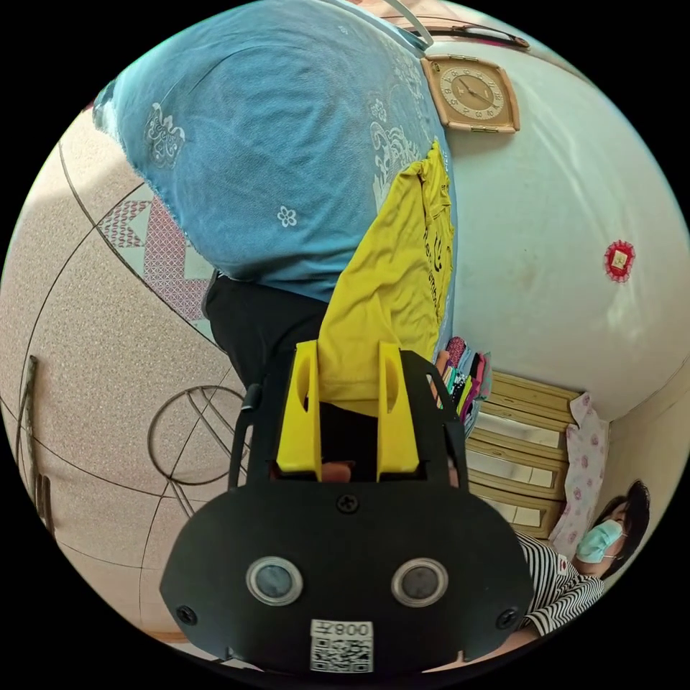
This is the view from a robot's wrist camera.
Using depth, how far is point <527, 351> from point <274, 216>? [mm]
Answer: 2432 mm
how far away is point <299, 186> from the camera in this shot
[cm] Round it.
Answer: 17 cm
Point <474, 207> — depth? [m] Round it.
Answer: 0.93 m
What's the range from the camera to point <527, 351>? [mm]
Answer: 1603 mm
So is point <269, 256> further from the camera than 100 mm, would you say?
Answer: yes
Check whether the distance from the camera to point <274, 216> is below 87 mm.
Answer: no
